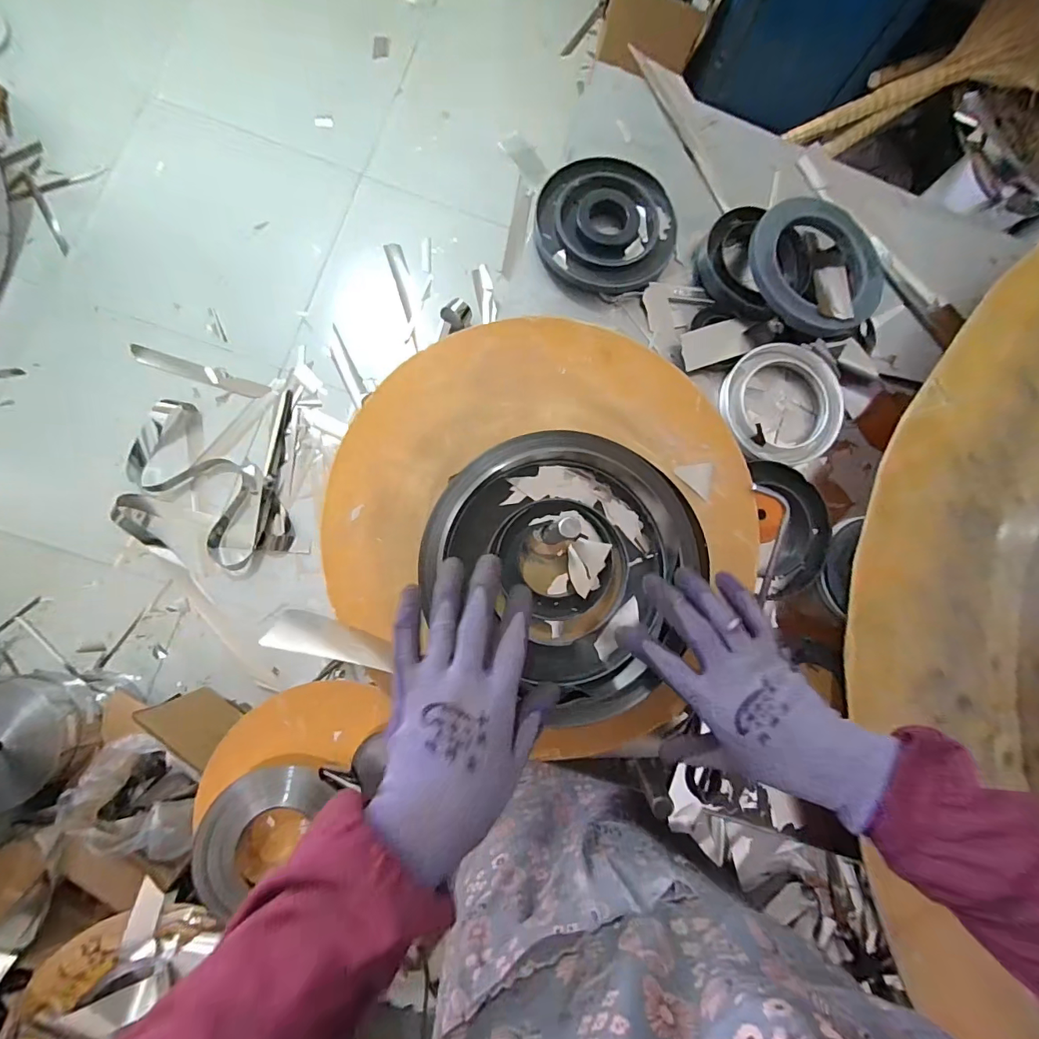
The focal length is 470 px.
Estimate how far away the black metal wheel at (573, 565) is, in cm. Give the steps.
Opposite edges: (449, 478), (655, 688)
Actual span ≈ 25.8 cm
Span in the image = √((655 - 449)² + (688 - 478)²) = 294 px
Distance = focal length × actual span / span in the image = 470 × 25.8 / 294 = 41.2 cm
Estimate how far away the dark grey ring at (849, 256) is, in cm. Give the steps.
Opposite edges: (815, 198), (815, 339)
Actual span ≈ 15.4 cm
Span in the image = 339 - 198 = 141 px
Distance = focal length × actual span / span in the image = 470 × 15.4 / 141 = 51.3 cm
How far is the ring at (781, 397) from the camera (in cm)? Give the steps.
Opposite edges: (717, 404), (844, 404)
Actual span ≈ 14.0 cm
Span in the image = 844 - 717 = 127 px
Distance = focal length × actual span / span in the image = 470 × 14.0 / 127 = 51.8 cm
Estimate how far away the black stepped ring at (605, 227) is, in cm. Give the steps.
Opposite edges: (533, 227), (677, 227)
Actual span ≈ 15.8 cm
Span in the image = 677 - 533 = 144 px
Distance = focal length × actual span / span in the image = 470 × 15.8 / 144 = 51.6 cm
